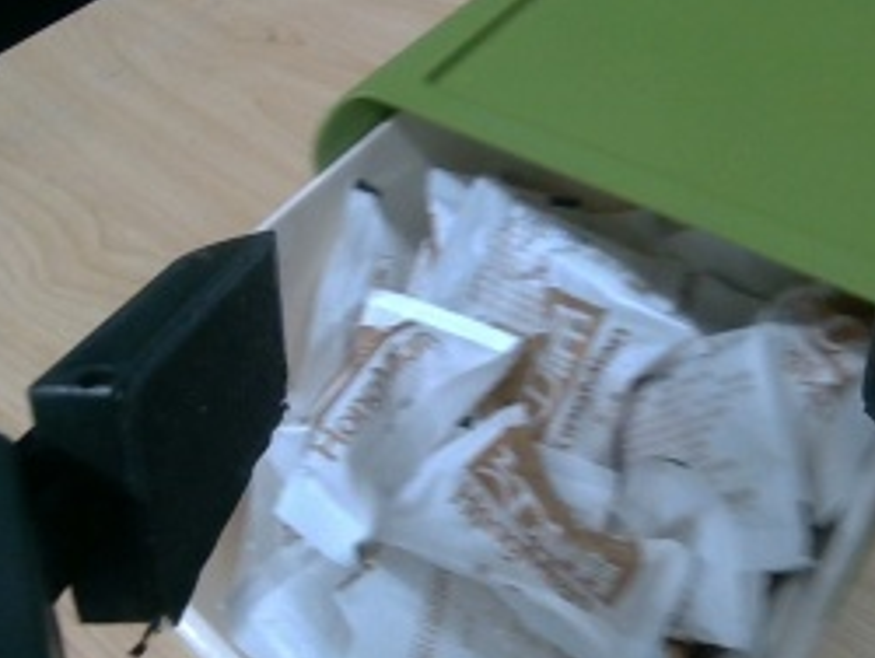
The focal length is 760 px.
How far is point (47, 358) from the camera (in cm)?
30.4
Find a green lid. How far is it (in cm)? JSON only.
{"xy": [792, 85], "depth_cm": 18.1}
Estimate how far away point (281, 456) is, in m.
0.179
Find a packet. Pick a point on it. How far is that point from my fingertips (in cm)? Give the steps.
Where the fingertips would meet: pixel (559, 288), depth ≈ 11.2 cm
Packet: pixel (432, 358), depth ≈ 18.4 cm
Forward = object depth − fingertip depth = 18.4 − 11.2 = 7.2 cm
Right of the fingertips ≈ -2.5 cm
Down from the fingertips ≈ 2.1 cm
Total distance = √(forward² + right² + down²) = √(7.2² + (-2.5)² + 2.1²) = 7.9 cm
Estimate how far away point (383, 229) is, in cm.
19.5
